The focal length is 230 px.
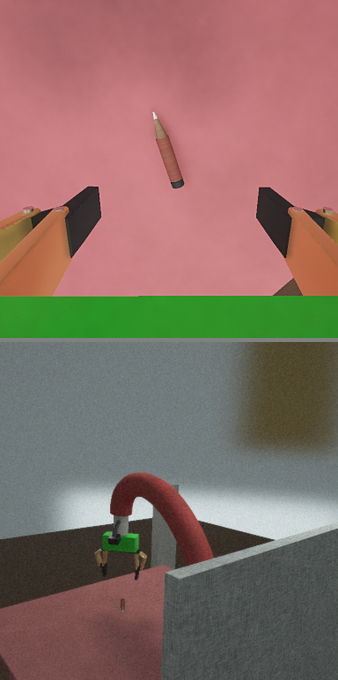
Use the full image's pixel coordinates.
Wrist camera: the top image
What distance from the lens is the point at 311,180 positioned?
25.8cm

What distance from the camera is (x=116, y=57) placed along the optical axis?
0.748ft

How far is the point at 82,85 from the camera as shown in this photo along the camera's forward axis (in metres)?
0.238

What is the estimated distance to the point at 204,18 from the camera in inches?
8.43

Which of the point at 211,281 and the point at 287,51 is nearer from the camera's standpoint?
the point at 287,51

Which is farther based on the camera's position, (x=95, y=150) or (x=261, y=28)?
(x=95, y=150)

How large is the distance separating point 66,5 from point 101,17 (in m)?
0.033

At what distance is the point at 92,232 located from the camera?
0.951 feet

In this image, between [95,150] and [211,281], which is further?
[211,281]

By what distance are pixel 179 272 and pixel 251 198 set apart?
0.137 meters

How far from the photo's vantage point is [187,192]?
0.269 metres

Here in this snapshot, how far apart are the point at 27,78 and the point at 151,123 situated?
130 mm

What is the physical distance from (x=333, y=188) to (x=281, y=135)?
9.4 centimetres

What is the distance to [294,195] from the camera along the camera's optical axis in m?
0.265

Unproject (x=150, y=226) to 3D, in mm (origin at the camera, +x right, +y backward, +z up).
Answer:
(-22, -285, -71)

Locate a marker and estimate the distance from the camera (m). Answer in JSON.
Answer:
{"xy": [167, 155], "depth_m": 0.241}

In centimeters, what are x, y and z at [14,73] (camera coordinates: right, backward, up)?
(-15.3, -23.7, 9.5)

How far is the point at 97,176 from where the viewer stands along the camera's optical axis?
26.7cm
